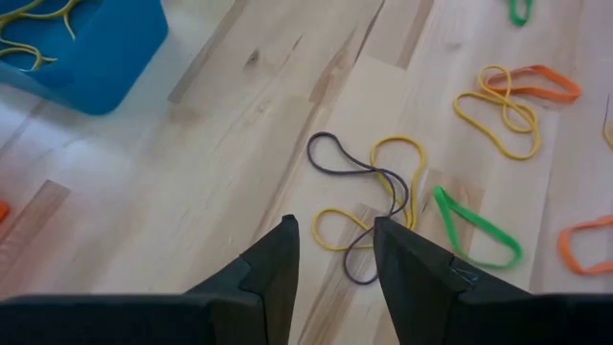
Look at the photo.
[INFO] sideways offset of the blue basket at (x=120, y=27) from fingertips: 14.8cm to the left
[INFO] the blue basket at (x=120, y=27) forward distance from tips along the gripper's pointing direction: 14.9cm
[INFO] Hand cam up/down from the gripper axis for the blue basket at (x=120, y=27): up
